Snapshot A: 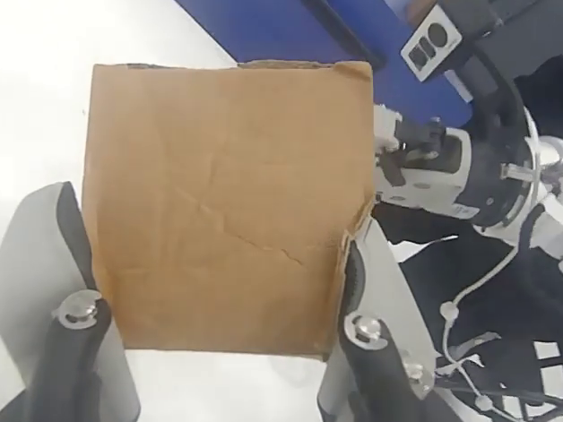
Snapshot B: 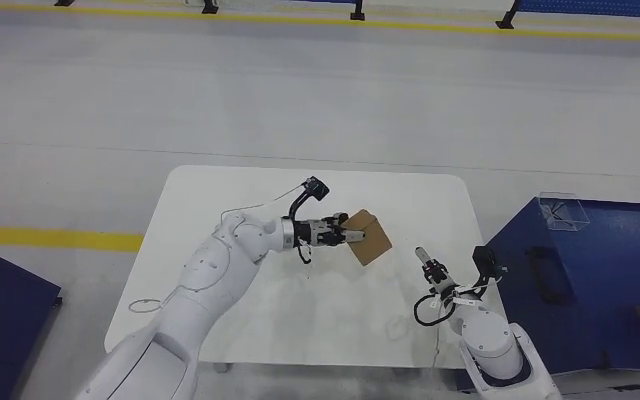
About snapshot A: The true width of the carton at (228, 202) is 8cm.
